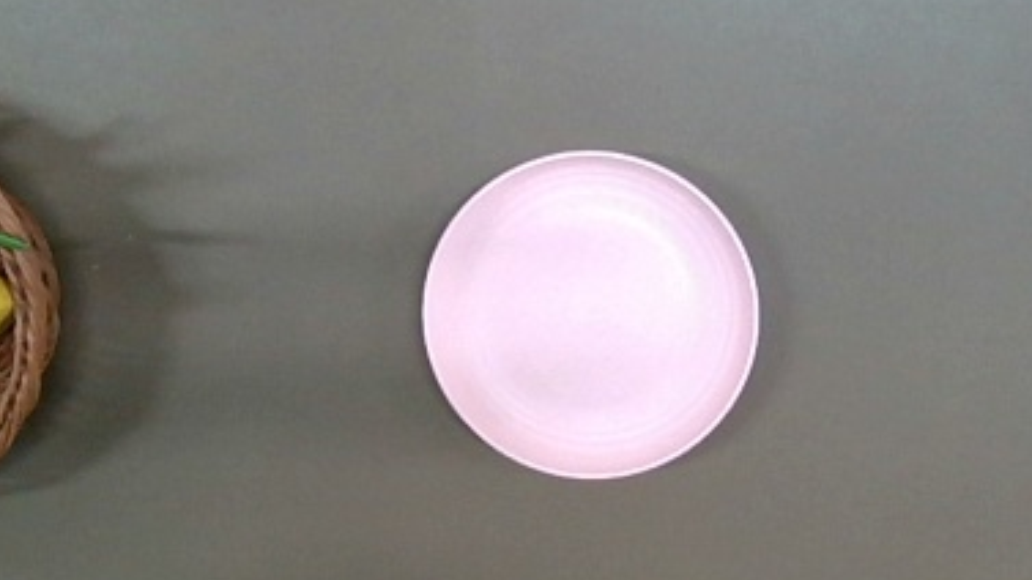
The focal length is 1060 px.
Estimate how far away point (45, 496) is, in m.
0.668
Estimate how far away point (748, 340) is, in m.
0.629
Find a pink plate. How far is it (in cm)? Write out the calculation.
Position in the image: (587, 307)
Edges: (425, 314), (756, 314)
Size in the image = 756 - 425 = 331 px
Real size ~ 19.6 cm
Distance from the camera = focal length * real size / size in the image = 1060 * 19.6 / 331 = 62.8 cm
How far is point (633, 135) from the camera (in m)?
0.628
